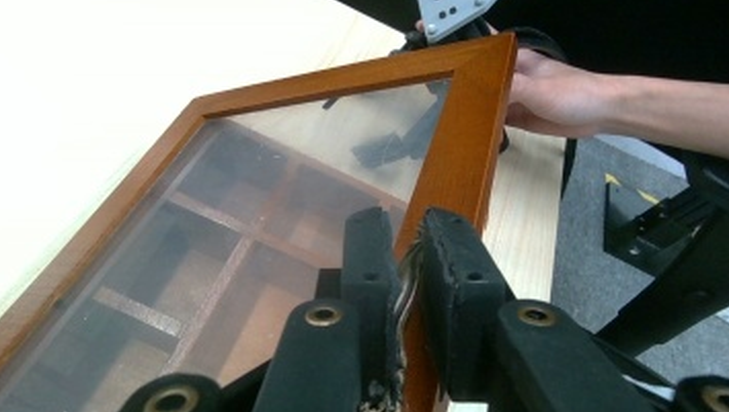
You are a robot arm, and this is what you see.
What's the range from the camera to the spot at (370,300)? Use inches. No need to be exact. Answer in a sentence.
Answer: Seen from the camera, the spot at (370,300) lies at a depth of 3 inches.
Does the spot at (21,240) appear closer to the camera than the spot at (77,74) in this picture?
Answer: Yes.
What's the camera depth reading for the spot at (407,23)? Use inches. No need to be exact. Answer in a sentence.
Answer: The spot at (407,23) appears at a camera distance of 25 inches.
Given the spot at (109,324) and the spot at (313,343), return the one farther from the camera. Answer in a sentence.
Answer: Of the spot at (109,324) and the spot at (313,343), the more distant from the viewpoint is the spot at (109,324).
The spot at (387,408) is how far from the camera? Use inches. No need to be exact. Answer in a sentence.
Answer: In camera coordinates, the spot at (387,408) has a depth of 3 inches.
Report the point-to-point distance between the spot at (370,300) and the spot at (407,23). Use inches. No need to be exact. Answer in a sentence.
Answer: The distance from the spot at (370,300) to the spot at (407,23) is 25 inches.
